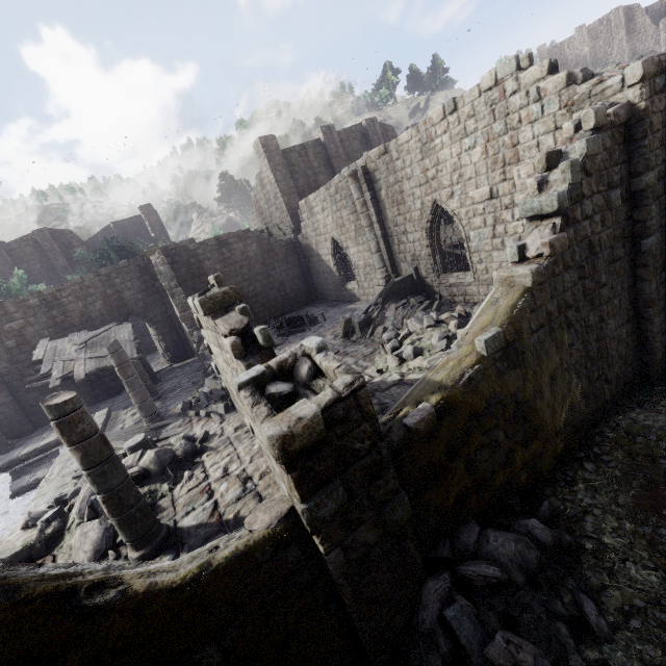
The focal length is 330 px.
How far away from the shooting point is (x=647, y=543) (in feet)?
18.0

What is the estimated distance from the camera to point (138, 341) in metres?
16.2

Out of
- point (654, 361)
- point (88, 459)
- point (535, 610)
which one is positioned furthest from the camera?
point (654, 361)

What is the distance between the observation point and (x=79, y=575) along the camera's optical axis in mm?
3727

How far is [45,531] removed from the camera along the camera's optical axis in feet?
24.6

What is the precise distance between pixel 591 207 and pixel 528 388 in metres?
4.15

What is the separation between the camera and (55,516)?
310 inches

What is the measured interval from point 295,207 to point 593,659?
24650mm

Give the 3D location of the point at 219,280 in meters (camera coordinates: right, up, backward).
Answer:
(-2.35, 1.08, -6.87)

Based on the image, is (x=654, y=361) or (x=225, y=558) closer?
(x=225, y=558)

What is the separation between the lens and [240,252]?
22.9m

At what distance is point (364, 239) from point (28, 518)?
16112mm

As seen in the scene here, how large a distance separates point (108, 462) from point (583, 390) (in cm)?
989

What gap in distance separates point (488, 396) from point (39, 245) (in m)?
45.2

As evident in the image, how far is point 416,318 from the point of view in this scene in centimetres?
1132

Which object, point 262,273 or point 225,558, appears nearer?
point 225,558

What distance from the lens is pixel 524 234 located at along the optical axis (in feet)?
23.8

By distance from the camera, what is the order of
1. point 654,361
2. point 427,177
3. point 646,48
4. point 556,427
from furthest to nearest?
point 646,48 > point 427,177 > point 654,361 > point 556,427

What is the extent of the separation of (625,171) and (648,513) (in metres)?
7.12

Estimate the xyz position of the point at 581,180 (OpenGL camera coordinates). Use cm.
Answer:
(509, 312, -682)

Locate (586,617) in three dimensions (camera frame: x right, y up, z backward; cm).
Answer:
(361, -406, -475)

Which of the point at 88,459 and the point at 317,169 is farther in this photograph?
the point at 317,169

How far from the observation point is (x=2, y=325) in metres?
17.5
